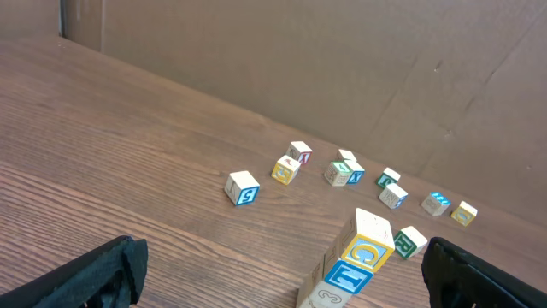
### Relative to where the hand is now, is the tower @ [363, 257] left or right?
right

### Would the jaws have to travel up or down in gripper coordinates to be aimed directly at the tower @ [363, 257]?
down

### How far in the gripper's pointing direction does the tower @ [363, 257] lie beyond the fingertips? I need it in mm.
approximately 81 millimeters

